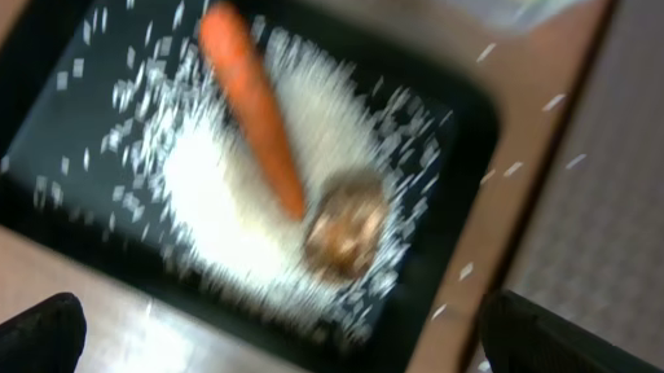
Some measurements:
**By how much, and which way, is the orange carrot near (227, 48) off to the side of the gripper?**
left by 3.2cm

**The gripper needs to line up with the black tray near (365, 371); what side-to-side move does that take?**
right by 4.9cm

**Estimate the vertical offset, in the end effector's frame, from the end-effector axis to the black tray.**
down by 14.5cm

**What vertical offset, in the gripper frame, lies between the orange carrot and the gripper's approach axis?**
up by 2.6cm

